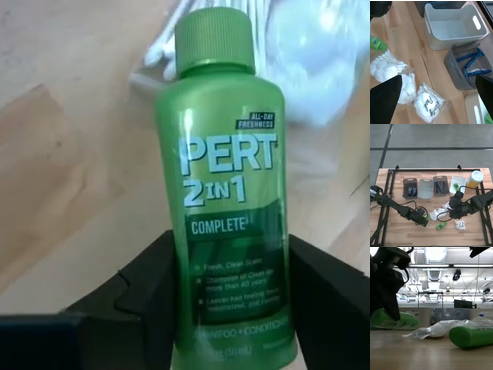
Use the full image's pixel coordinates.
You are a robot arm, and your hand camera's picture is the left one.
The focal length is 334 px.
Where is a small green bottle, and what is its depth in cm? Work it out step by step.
Location: (222, 206)
Edges: (166, 192), (285, 185)
Apparent size = sqrt((285 - 166)^2 + (192 - 185)^2) = 119 px
Actual size: about 3.1 cm
Depth = focal length * actual size / apparent size = 334 * 3.1 / 119 = 8.7 cm
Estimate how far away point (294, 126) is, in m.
0.146
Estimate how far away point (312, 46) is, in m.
0.126
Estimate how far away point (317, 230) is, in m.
0.167
